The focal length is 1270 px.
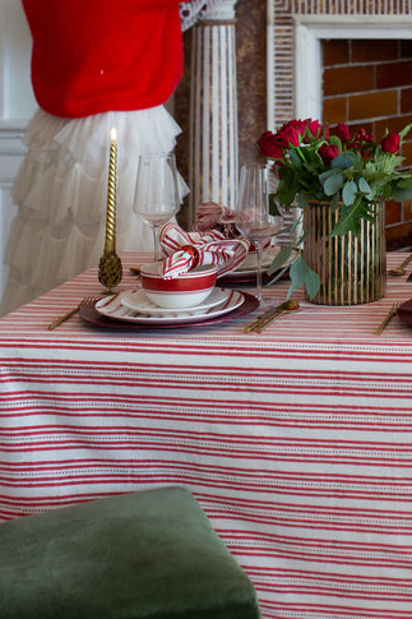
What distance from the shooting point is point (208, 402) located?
189 centimetres

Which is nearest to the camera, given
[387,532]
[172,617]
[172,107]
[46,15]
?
[172,617]

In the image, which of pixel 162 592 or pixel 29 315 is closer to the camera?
pixel 162 592

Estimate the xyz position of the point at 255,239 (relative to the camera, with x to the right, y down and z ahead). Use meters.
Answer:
(0.08, -0.12, 2.09)

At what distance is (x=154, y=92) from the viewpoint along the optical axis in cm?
297

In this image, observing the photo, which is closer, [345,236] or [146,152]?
[345,236]

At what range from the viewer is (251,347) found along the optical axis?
6.20ft

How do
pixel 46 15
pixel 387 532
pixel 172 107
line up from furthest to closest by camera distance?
pixel 172 107 → pixel 46 15 → pixel 387 532

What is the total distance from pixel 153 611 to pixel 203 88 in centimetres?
221

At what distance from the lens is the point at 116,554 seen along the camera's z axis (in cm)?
168

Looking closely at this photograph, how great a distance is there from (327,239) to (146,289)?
31 centimetres

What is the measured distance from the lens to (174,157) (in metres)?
3.29

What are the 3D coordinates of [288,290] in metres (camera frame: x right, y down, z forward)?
(0.14, -0.03, 2.19)

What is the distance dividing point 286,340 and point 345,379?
11 cm

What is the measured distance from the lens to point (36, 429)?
1961mm

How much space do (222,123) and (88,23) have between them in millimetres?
844

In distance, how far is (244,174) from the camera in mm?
2113

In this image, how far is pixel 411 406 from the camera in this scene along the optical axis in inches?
72.8

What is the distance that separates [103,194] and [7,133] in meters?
1.01

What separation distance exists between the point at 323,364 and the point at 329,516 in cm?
23

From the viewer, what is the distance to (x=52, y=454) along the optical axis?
6.46 ft

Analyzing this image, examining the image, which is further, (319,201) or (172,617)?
(319,201)

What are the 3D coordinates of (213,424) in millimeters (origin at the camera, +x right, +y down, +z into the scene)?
(12, 167, 1903)
